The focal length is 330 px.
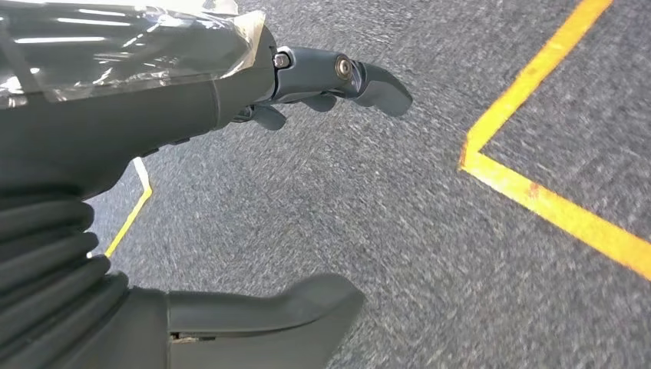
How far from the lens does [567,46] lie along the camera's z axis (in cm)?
50.1

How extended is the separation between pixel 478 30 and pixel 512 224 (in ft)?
1.154

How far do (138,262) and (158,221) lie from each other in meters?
0.125

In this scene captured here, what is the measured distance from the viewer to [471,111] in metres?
0.550

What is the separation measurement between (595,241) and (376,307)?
1.028 ft

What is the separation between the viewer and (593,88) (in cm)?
46.6

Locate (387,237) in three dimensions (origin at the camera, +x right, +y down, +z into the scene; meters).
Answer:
(0.104, 0.094, 0.561)

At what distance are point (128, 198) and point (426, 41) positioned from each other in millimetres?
973

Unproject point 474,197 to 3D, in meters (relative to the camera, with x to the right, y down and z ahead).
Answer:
(0.228, 0.025, 0.507)

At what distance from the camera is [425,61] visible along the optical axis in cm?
62.5

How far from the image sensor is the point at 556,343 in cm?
40.5

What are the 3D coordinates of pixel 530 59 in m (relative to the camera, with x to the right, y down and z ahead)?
(0.326, -0.195, 0.525)

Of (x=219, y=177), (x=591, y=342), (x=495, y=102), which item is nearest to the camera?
(x=591, y=342)

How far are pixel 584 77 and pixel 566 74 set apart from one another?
0.022m

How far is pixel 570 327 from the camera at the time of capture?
15.85 inches

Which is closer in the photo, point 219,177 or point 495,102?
point 495,102

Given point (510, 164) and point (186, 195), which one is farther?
point (186, 195)

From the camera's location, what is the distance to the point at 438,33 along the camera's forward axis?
24.79 inches

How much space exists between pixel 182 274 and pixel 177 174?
29.1cm

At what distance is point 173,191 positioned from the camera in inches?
36.70

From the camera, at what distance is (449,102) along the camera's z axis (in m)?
0.576

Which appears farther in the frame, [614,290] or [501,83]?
[501,83]

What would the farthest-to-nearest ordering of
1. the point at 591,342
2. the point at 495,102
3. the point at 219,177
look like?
the point at 219,177, the point at 495,102, the point at 591,342
